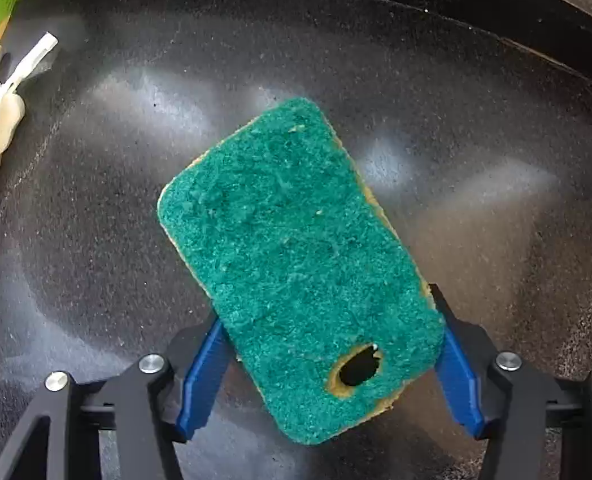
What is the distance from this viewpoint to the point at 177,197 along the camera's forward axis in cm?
10.5

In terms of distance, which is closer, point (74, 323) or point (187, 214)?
point (187, 214)

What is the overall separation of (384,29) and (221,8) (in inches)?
3.74

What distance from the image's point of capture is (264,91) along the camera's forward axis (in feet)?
0.52

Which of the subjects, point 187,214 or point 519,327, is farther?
point 519,327

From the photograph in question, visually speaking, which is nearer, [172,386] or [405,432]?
[172,386]

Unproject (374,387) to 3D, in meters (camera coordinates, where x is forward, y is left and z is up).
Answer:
(0.098, -0.023, -0.046)

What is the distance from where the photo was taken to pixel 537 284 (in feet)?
0.45

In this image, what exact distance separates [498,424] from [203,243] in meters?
0.09

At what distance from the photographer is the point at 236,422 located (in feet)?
0.49

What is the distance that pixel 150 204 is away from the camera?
162mm

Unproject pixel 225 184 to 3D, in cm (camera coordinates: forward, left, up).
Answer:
(10.3, 2.2, 1.6)

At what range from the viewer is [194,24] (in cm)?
16.7

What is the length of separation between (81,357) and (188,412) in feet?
0.43

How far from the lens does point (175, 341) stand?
9.6 centimetres

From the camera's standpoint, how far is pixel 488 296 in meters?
0.14

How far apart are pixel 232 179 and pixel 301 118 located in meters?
0.03
